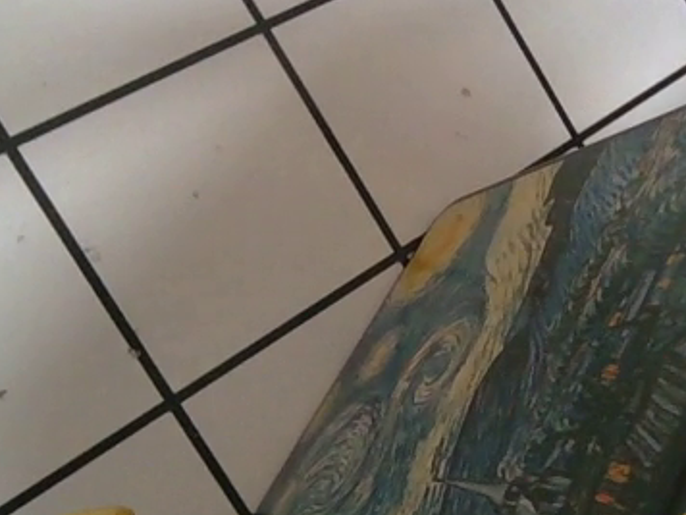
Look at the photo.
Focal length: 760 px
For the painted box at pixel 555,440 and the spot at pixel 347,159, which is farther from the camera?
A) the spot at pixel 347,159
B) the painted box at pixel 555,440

A)

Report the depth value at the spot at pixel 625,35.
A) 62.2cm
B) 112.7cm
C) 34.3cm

C)

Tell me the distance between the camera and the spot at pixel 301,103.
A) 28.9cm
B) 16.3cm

A)

